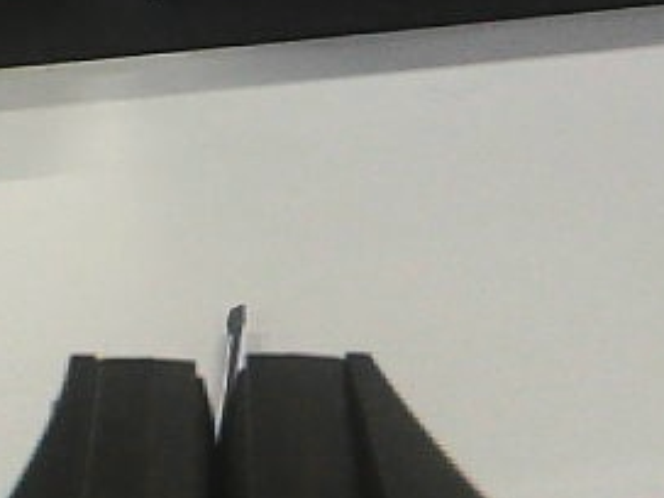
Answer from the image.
What is the depth value of point column 462, row 233? [centimeters] Digits only.
=> 53.7
Estimate the distance between the camera and point column 479, row 13. [centimeters] Digits only.
=> 72.7
Find the distance between point column 504, row 342 and point column 457, row 262. [centimeters] Digits only.
=> 5.6
Find the distance between point column 457, row 262 and the camera. [centimeters] Digits only.
=> 51.8
What's the z-distance of point column 72, row 477 from the camera? [centimeters] Digits only.
=> 9.6
